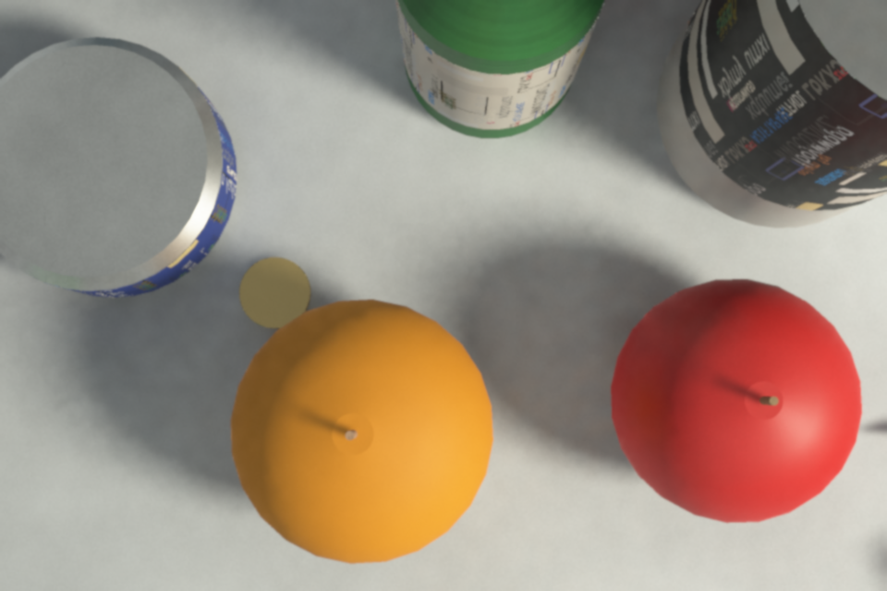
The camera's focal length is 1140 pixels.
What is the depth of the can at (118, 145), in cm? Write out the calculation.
Real size ~ 8.5 cm
Edges: (118, 39), (118, 296)
Size in pixels = 296 - 39 = 257 px
Distance = focal length * real size / size in pixels = 1140 * 8.5 / 257 = 37.7 cm
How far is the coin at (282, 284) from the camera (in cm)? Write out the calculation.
Real size ~ 2.5 cm
Edges: (245, 310), (303, 271)
Size in pixels = sqrt((303 - 245)**2 + (310 - 271)**2) = 70 px
Distance = focal length * real size / size in pixels = 1140 * 2.5 / 70 = 40.7 cm
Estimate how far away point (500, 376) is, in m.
0.400
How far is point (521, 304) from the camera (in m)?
0.402
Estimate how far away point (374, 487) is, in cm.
32.3
